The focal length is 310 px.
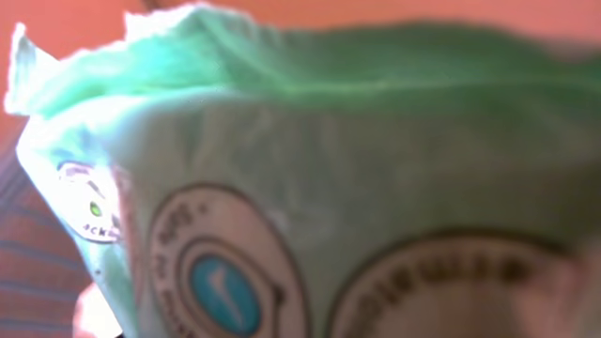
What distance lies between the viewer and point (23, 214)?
12.95 inches

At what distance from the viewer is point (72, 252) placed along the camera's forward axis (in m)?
0.390

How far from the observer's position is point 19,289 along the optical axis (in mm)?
335

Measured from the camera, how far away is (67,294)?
0.390 m

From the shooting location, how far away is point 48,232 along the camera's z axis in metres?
0.356

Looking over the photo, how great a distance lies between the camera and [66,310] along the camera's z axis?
0.392 m
